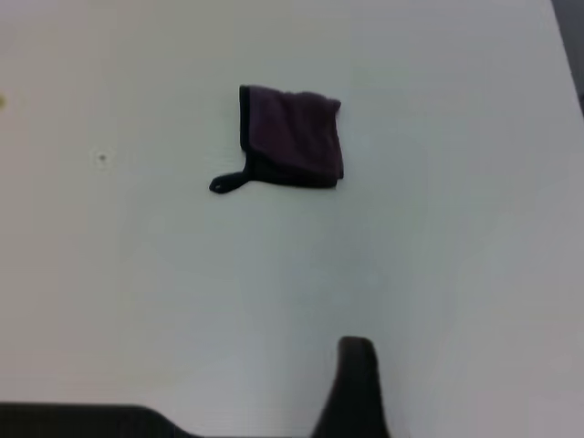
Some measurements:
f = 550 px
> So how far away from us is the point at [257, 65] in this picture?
25.2 in
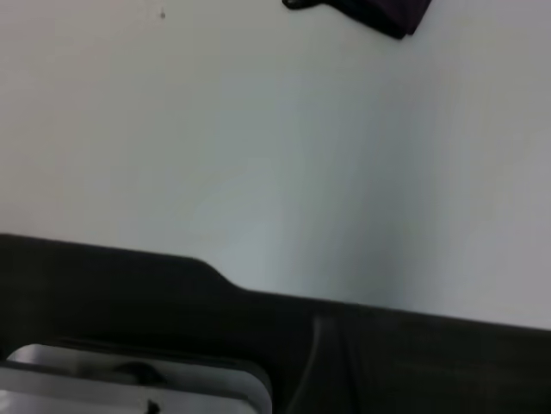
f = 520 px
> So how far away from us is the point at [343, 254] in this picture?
20.5 in
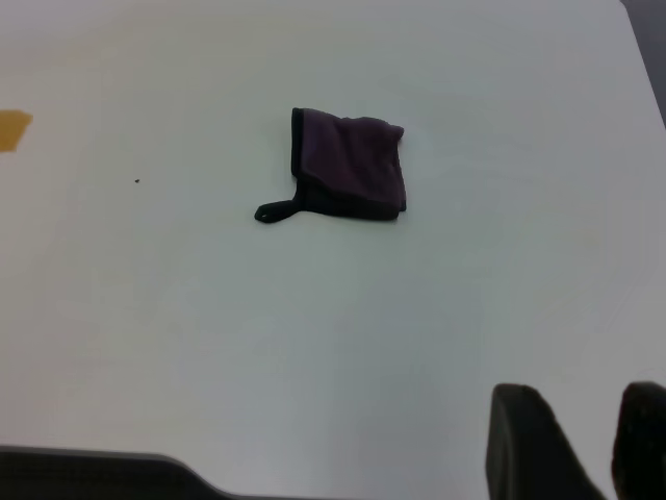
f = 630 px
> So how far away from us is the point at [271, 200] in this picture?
22.9 in
